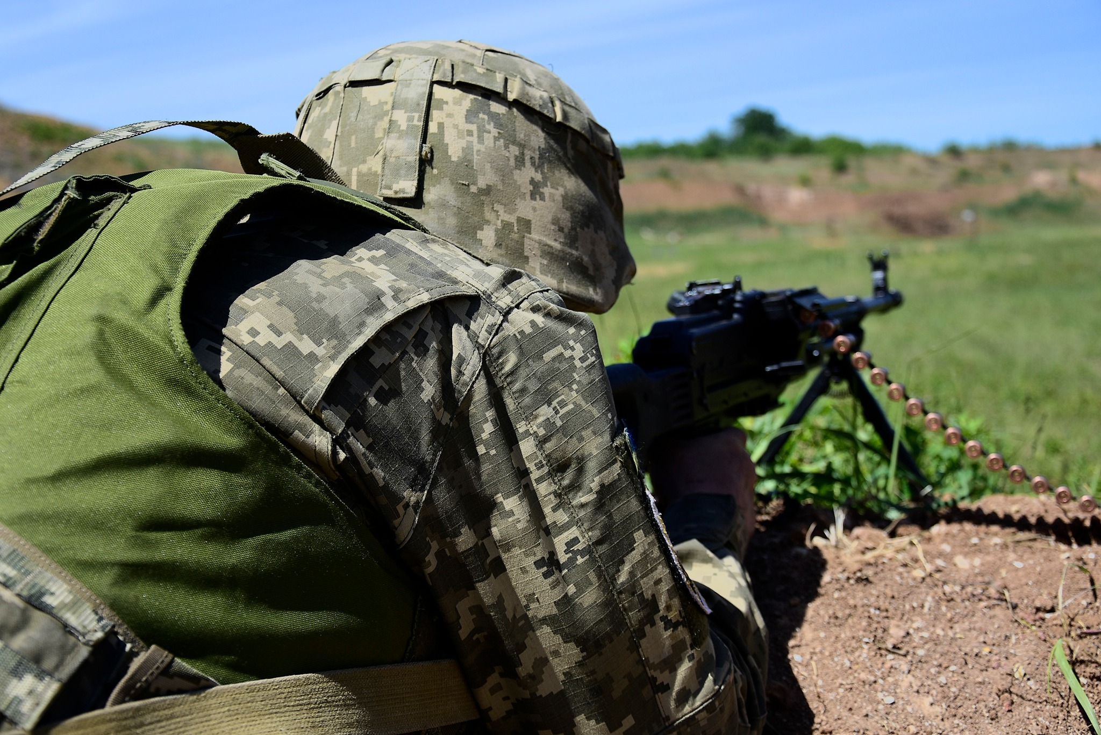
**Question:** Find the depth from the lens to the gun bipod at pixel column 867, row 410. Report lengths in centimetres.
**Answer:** It's about 187.5 cm away.

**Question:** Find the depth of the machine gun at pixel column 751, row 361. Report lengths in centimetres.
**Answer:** It's about 171.2 cm away.

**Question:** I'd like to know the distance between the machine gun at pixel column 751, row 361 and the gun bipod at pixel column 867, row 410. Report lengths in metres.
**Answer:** 0.264 m or so.

